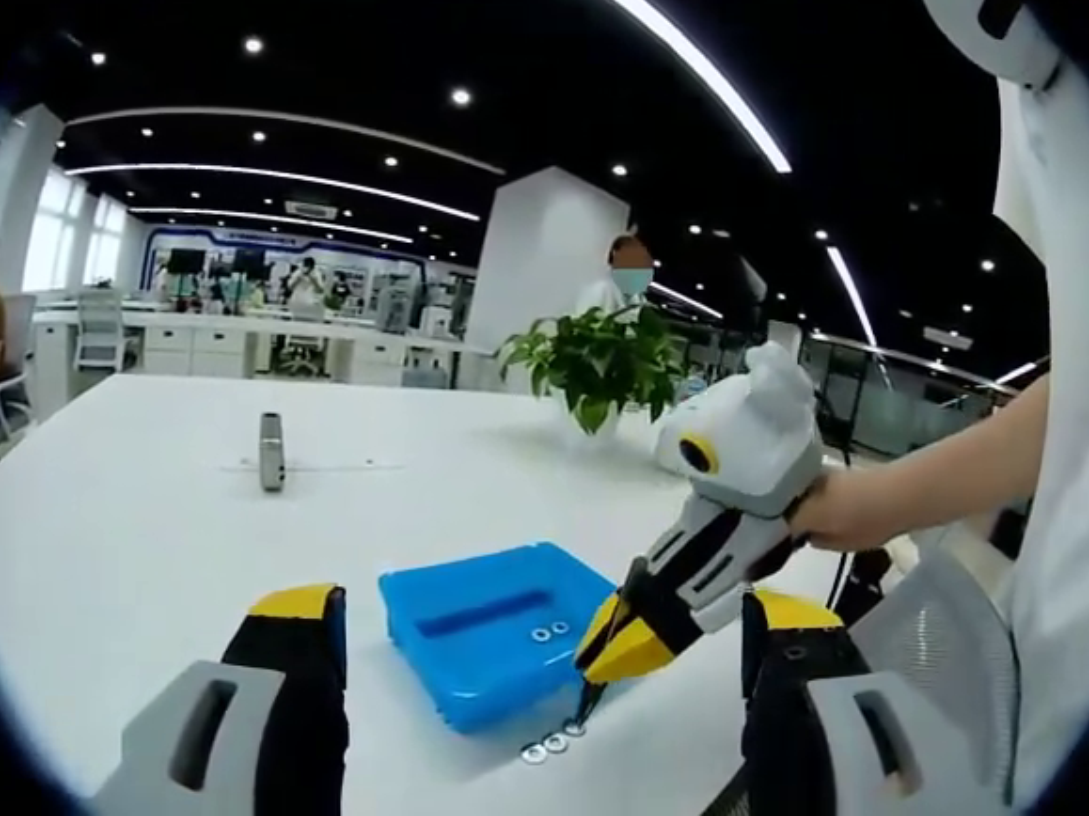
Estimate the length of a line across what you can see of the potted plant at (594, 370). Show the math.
Real size: about 30.8 cm
Opposite edges: (531, 383), (675, 355)
Size in the image = sqrt((675 - 531)^2 + (383 - 355)^2) = 147 px
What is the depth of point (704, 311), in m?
4.57
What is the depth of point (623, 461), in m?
0.82
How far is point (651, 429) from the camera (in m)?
1.22
